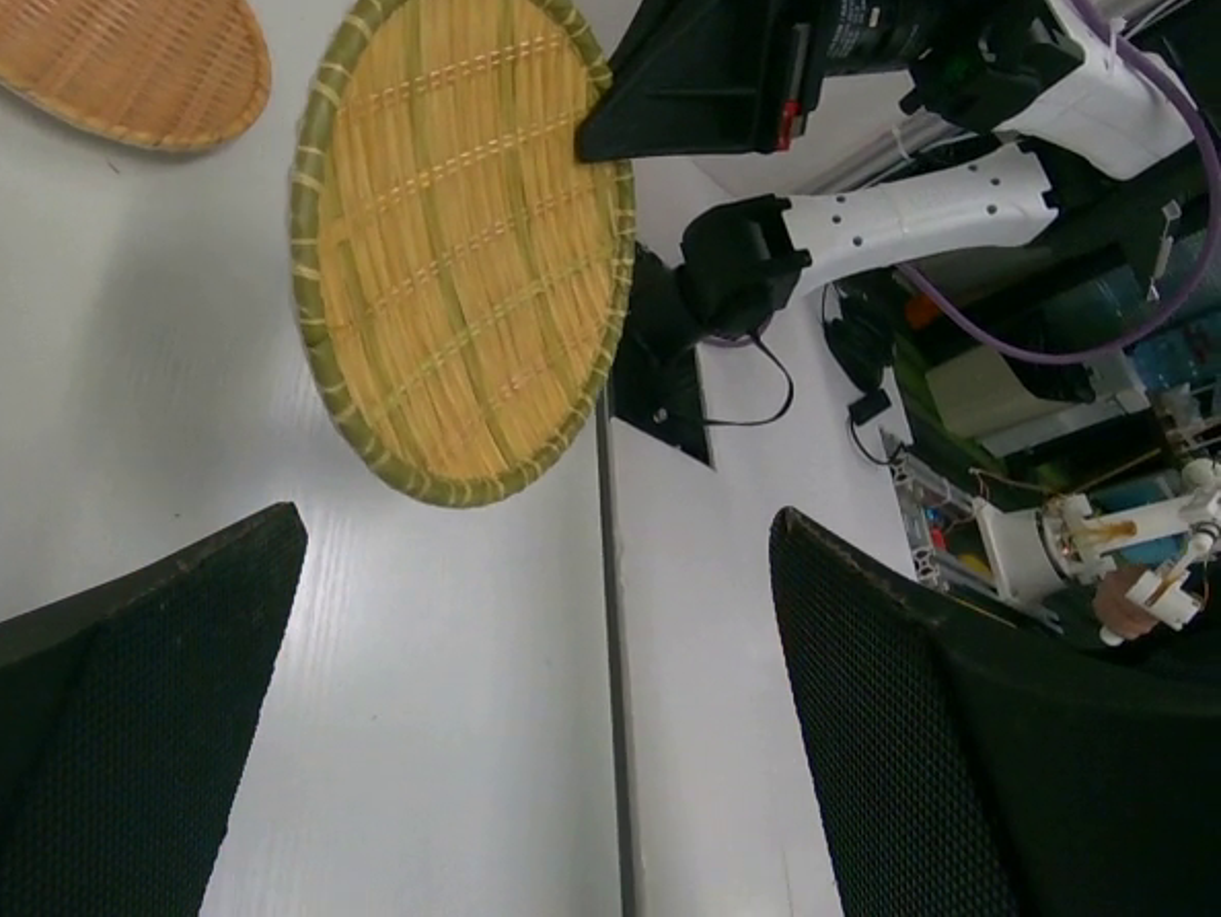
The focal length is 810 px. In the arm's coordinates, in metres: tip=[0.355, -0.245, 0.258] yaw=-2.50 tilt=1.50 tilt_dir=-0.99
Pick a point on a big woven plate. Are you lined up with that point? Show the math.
Big woven plate: at (457, 218)
Where the gripper would land, going straight down: (117, 741)
Error right in the picture ~ 0.009 m
Error up in the picture ~ 0.133 m
Picture right, in the arm's axes = (cos(yaw), sin(yaw)) = (cos(-2.50), sin(-2.50)) = (-0.801, -0.598)
Picture up, in the arm's axes = (-sin(yaw), cos(yaw)) = (0.598, -0.801)
Move = error right * picture right + error up * picture up = 0.009 * (-0.801, -0.598) + 0.133 * (0.598, -0.801) = (0.072, -0.112) m
Target = tip + move = (0.355, -0.245) + (0.072, -0.112) = (0.427, -0.357) m
Length of the move = sqrt(0.072**2 + (-0.112)**2) = 0.133 m
Lined up (within 0.02 m)? 0.133 >= 0.02, so no
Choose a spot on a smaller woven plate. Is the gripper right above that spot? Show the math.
Smaller woven plate: at (93, 33)
Where the gripper would land, going straight down: (117, 741)
Error right in the picture ~ -0.116 m
Error up in the picture ~ 0.321 m
Picture right, in the arm's axes = (cos(yaw), sin(yaw)) = (cos(-2.50), sin(-2.50)) = (-0.801, -0.598)
Picture up, in the arm's axes = (-sin(yaw), cos(yaw)) = (0.598, -0.801)
Move = error right * picture right + error up * picture up = -0.116 * (-0.801, -0.598) + 0.321 * (0.598, -0.801) = (0.285, -0.188) m
Target = tip + move = (0.355, -0.245) + (0.285, -0.188) = (0.640, -0.433) m
Length of the move = sqrt(0.285**2 + (-0.188)**2) = 0.341 m
Lined up (within 0.02 m)? 0.341 >= 0.02, so no
